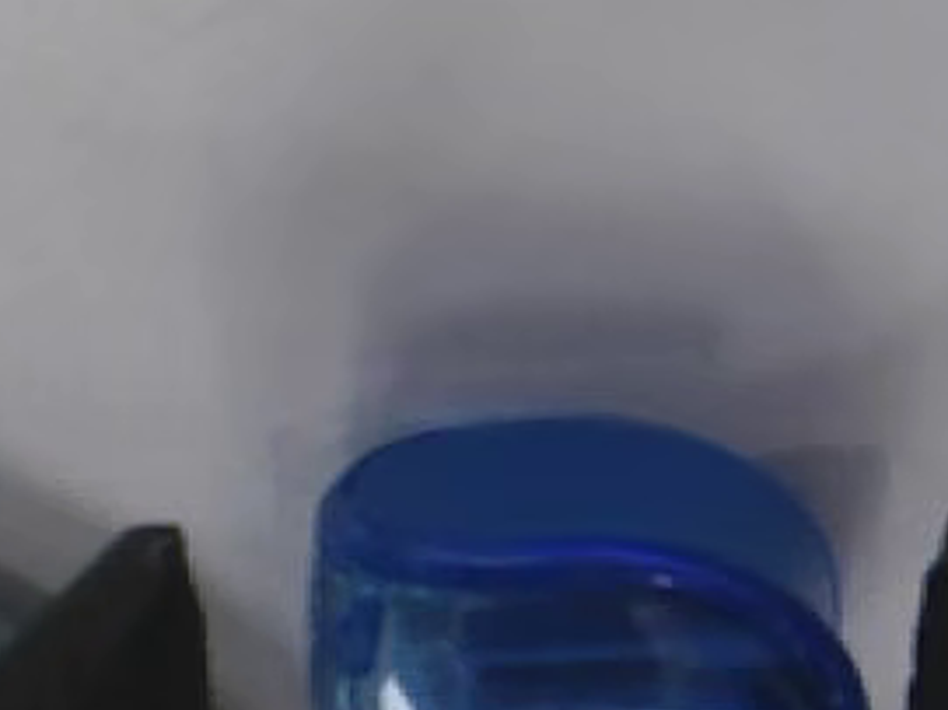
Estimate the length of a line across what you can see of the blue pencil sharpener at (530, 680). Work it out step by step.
Actual size ≈ 3.8 cm
Opposite edges: (314, 702), (843, 649)
Apparent size = √((843 - 314)² + (702 - 649)²) = 532 px
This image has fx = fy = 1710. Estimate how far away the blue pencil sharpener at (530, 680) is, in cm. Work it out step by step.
Distance = focal length × actual size / apparent size = 1710 × 3.8 / 532 = 12.2 cm
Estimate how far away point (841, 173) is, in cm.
12.4
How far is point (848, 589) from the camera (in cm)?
13.8
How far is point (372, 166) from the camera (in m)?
0.125
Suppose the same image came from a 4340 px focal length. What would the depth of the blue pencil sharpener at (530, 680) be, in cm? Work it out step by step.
Distance = focal length × actual size / apparent size = 4340 × 3.8 / 532 = 31.0 cm
